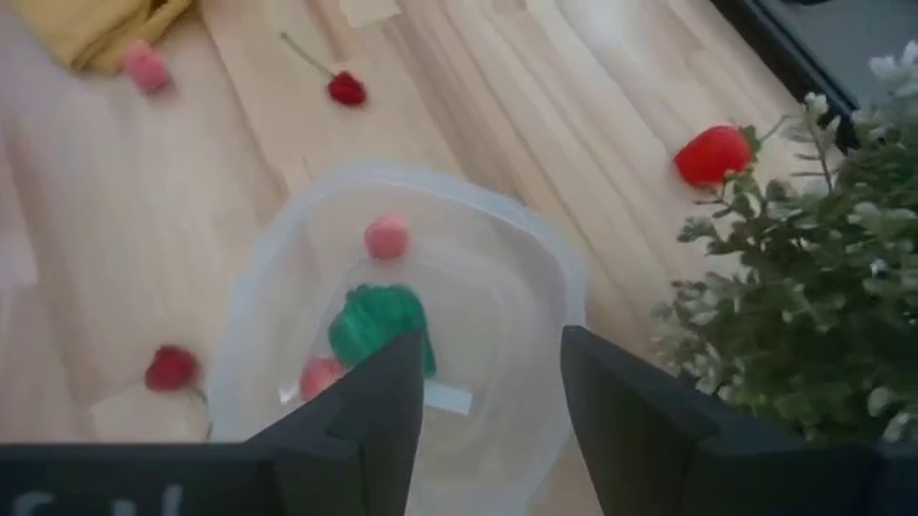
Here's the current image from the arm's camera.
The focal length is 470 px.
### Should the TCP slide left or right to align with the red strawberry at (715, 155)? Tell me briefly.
right

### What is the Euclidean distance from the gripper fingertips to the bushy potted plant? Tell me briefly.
About 10.6 cm straight-line.

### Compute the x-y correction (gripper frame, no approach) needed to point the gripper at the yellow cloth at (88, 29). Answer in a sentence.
You'd move 25.0 cm to the left and 9.1 cm up.

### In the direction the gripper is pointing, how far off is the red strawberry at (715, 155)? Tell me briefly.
About 22.0 cm, forward only.

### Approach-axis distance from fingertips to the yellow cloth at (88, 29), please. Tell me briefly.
Close to 23.8 cm.

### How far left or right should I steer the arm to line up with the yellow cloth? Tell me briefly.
Maybe 25.0 cm to the left.

